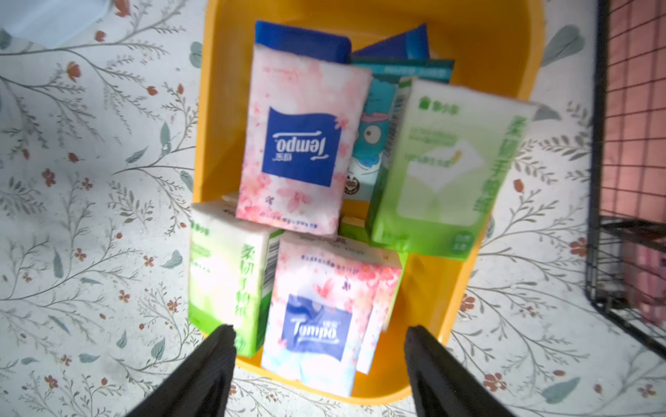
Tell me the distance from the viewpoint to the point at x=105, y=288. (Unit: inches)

10.0 in

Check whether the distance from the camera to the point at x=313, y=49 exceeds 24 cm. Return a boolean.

false

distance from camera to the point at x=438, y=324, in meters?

0.138 m

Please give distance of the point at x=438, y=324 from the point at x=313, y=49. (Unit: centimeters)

15.9 cm

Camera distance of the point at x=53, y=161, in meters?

0.234 m

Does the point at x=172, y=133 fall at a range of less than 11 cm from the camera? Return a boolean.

false

